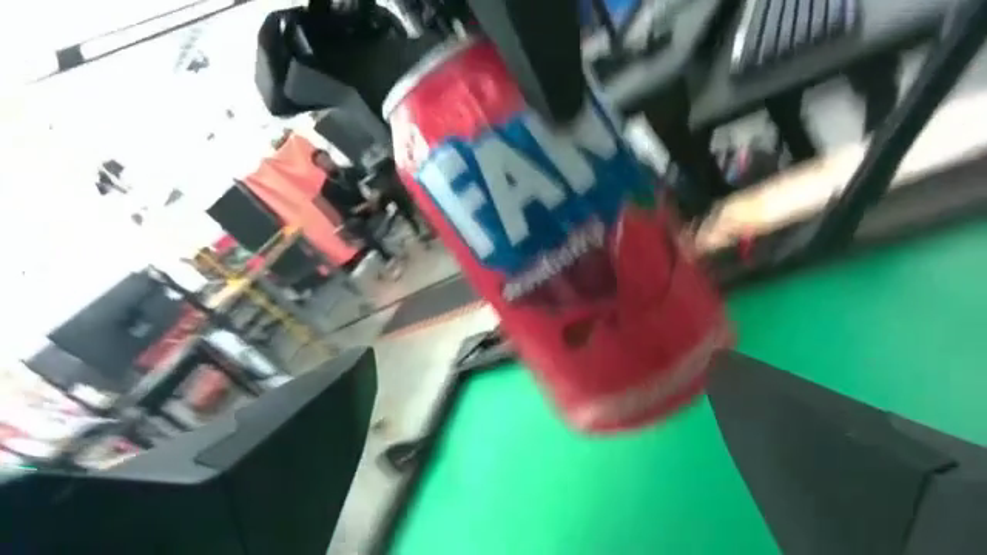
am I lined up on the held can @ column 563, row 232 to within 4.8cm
Yes.
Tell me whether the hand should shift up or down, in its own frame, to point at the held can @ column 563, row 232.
Move up.
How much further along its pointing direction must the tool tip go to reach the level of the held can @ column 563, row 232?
Something like 33mm.
